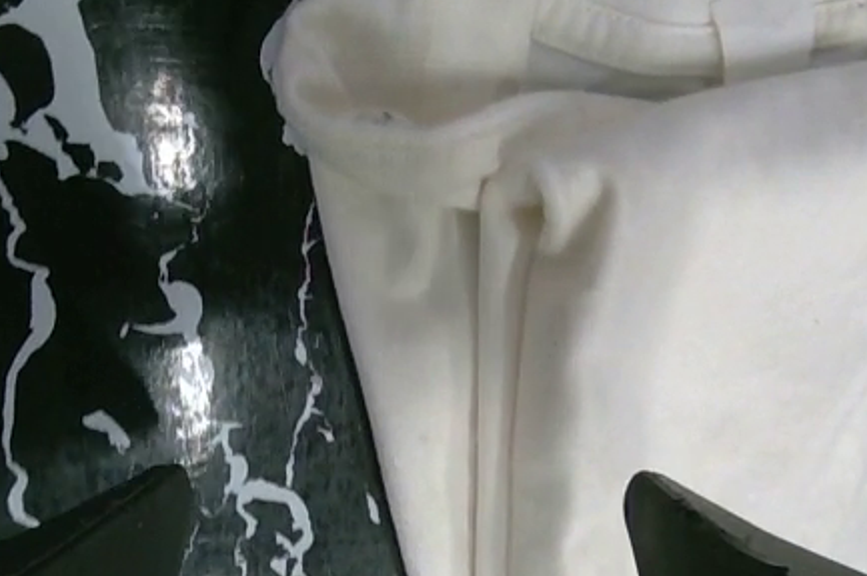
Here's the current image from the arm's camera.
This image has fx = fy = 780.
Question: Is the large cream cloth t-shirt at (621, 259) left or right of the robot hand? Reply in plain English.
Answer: To grasp the large cream cloth t-shirt, the jaws have to slide right.

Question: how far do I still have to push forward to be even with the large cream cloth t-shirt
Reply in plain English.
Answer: The gripper's remaining advance to be level with the large cream cloth t-shirt is 3 cm.

